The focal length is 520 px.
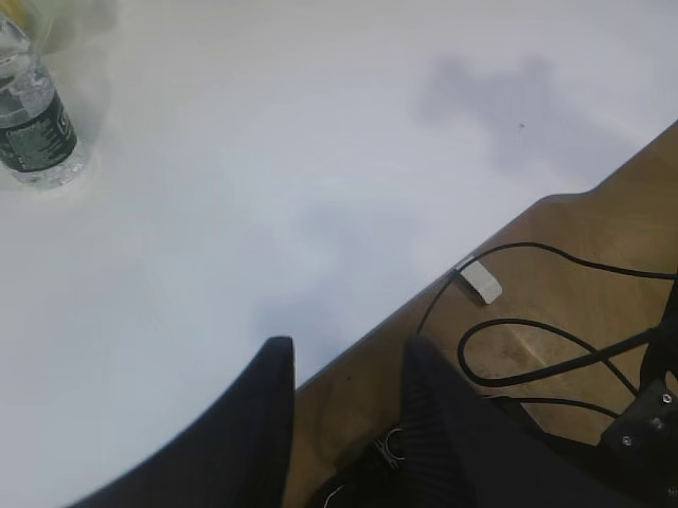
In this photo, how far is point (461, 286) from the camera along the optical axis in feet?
4.44

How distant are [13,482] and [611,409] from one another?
1234 mm

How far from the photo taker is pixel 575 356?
4.285 ft

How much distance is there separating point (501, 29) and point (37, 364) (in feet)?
1.89

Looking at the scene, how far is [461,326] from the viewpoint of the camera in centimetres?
129.8

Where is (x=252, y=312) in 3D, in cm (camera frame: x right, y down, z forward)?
(-6.9, 6.0, 41.2)

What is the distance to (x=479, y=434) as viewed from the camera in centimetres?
7.9

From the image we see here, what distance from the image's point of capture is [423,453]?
99 mm

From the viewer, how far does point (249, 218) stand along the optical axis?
452 mm

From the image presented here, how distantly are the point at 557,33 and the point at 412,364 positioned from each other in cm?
63.5

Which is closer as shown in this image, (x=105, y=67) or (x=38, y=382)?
(x=38, y=382)

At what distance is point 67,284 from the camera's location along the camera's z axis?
40.4 cm

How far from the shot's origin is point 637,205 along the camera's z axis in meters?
1.55

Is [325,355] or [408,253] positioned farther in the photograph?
[408,253]

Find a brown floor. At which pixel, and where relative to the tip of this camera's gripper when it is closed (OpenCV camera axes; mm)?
[572,287], offset (614, 103, 1271)

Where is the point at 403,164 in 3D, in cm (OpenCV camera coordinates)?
(6.1, -6.9, 50.2)

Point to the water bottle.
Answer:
[32,121]

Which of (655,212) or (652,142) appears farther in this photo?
(655,212)

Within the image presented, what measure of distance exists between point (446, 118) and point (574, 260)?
1.04 metres
